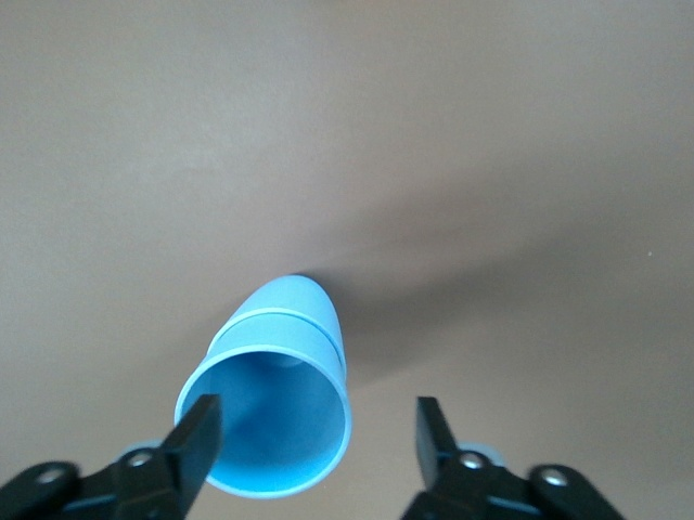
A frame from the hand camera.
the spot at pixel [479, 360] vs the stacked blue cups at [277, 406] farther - The spot at pixel [479, 360]
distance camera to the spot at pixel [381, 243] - 32 centimeters
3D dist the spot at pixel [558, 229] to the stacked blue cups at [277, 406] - 24 centimeters
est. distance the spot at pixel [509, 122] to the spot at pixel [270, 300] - 21 centimeters
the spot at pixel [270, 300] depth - 24 centimeters
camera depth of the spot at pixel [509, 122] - 30 centimeters
